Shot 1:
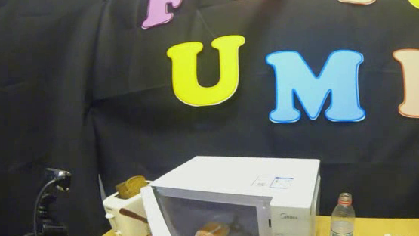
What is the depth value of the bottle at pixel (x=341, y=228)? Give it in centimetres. 42.4 cm
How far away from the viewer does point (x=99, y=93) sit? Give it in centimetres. 114.5 cm
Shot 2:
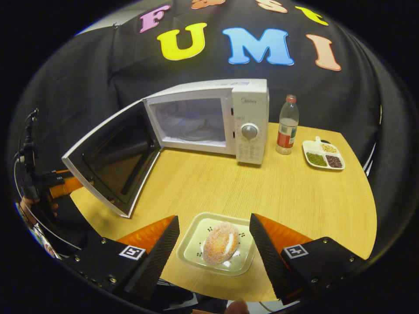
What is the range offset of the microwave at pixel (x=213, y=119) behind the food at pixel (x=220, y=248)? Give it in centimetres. 41.2 cm
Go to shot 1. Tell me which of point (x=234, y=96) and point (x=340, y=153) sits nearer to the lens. Point (x=340, y=153)
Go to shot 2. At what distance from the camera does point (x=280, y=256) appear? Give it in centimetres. 6.1 cm
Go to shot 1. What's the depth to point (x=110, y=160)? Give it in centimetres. 108.0 cm
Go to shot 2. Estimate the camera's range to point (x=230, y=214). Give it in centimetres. 29.9 cm
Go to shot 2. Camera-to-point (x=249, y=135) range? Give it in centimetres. 33.1 cm
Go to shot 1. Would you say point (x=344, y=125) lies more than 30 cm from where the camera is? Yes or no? Yes
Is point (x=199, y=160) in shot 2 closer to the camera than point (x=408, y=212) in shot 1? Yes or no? Yes
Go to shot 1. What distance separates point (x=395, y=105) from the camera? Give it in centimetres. 62.6 cm
